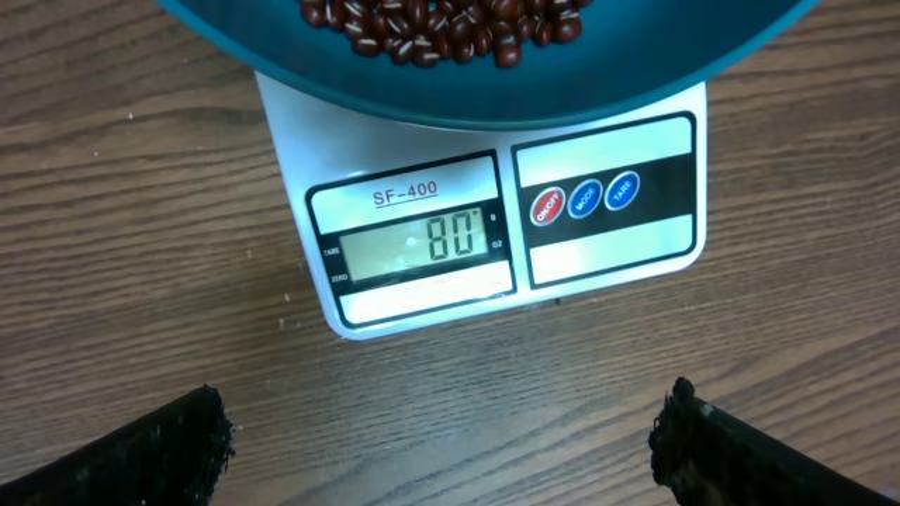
Give me the side offset to the scale at (422, 295), measured from the fingertips. Give it in cm. Digits only. Count right as positive.
-1.1
how far ahead along the gripper direction is the scale at (422, 295)
Give it in cm. Digits only.
8.1
